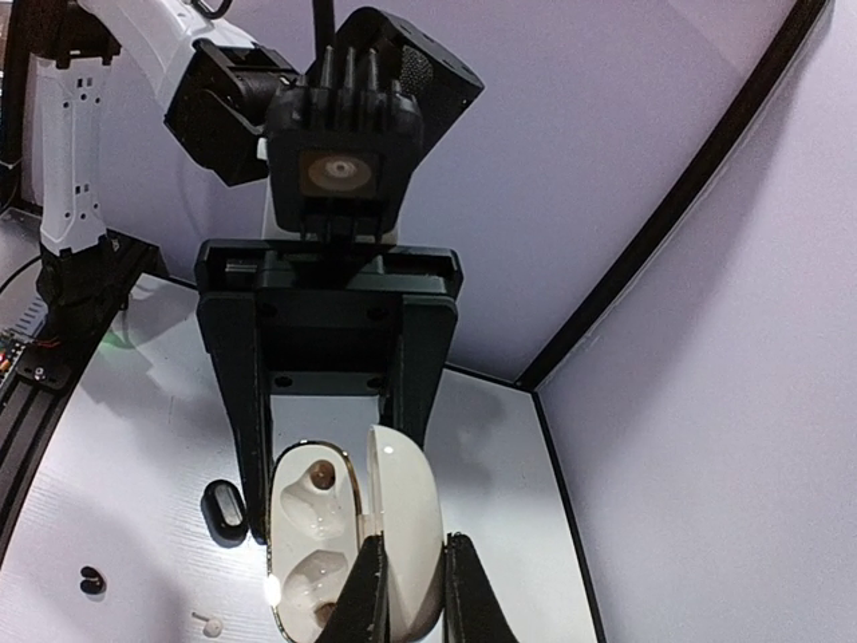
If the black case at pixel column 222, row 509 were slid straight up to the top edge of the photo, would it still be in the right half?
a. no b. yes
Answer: a
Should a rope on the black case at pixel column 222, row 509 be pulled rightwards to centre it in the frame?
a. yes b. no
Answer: a
